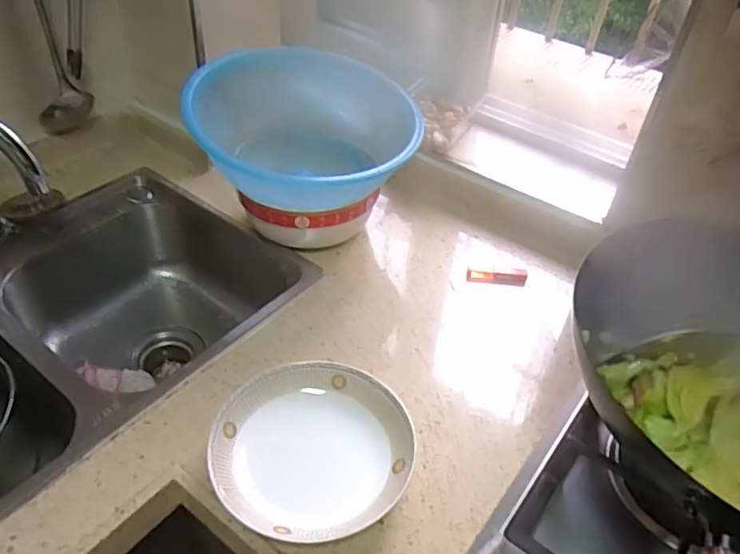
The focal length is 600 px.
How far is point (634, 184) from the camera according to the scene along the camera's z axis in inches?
30.36

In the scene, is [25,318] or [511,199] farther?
[511,199]

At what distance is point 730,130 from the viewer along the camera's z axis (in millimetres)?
676

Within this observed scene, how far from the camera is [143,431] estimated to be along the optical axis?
0.61 meters

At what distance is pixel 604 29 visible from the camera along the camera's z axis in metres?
1.68

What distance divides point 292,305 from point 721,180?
1.752ft

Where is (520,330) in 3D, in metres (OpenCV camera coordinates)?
(0.190, 0.068, 0.754)

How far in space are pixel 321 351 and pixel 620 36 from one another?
1.43 meters

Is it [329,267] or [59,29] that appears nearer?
[329,267]

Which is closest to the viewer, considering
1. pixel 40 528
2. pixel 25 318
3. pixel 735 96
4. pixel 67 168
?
pixel 40 528

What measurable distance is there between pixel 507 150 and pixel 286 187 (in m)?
0.45

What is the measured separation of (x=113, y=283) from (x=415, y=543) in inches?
25.58

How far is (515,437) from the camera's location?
63.1 cm

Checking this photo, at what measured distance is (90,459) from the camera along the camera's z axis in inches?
22.96

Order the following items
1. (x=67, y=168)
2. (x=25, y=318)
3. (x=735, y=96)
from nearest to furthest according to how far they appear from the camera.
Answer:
(x=735, y=96) → (x=25, y=318) → (x=67, y=168)

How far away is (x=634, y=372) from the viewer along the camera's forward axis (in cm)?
47.1

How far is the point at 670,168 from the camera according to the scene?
2.389 feet

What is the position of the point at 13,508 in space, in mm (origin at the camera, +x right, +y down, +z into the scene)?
(-322, 210, 542)

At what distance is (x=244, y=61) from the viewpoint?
85.3 cm

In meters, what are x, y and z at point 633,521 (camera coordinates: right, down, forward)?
(0.246, 0.229, 0.561)

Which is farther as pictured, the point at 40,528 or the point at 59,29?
the point at 59,29

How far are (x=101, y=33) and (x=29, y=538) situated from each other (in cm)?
79.0

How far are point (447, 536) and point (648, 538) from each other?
0.18 m
